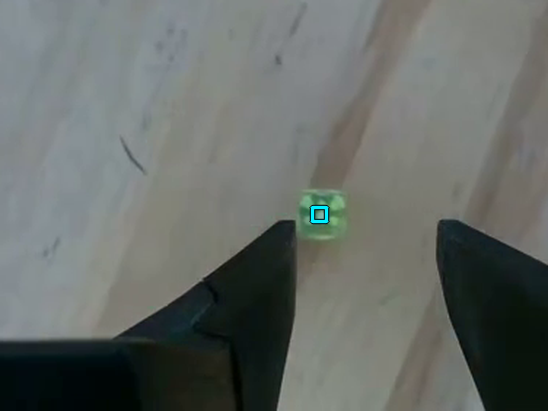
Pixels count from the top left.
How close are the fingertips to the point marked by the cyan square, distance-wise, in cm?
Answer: Straight-line range from the fingertips to the point marked by the cyan square: 3.5 cm.
